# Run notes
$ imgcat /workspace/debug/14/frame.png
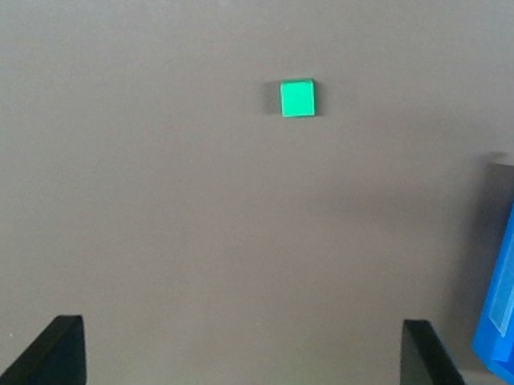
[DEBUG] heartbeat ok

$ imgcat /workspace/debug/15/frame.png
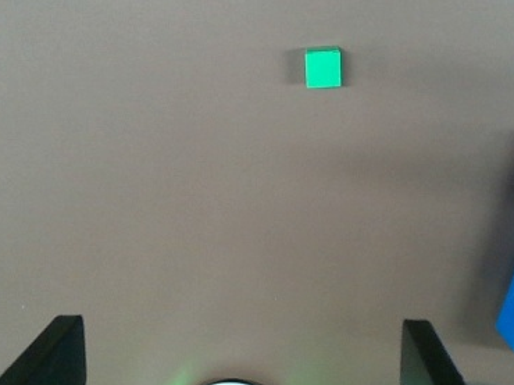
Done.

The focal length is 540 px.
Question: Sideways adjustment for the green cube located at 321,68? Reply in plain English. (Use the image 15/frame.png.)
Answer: 5.3 centimetres to the right to line up with the green cube located at 321,68.

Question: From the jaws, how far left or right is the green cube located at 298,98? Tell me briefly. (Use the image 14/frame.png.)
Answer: 3.1 centimetres to the right, more or less.

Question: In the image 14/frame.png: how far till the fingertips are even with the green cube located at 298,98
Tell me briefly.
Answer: Roughly 41.6 centimetres.

